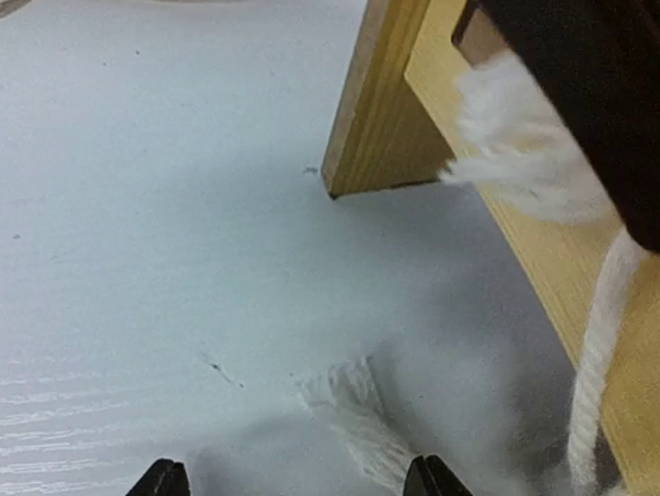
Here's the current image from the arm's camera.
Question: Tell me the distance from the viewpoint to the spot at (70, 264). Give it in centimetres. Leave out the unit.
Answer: 12.5

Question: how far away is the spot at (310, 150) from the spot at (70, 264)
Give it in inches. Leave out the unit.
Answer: 3.5

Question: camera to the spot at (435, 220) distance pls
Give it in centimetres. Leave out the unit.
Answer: 16.0

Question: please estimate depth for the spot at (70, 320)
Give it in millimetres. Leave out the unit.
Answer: 116

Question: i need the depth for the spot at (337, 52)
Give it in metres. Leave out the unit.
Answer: 0.202

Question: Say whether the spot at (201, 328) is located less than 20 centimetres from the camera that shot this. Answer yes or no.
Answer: yes

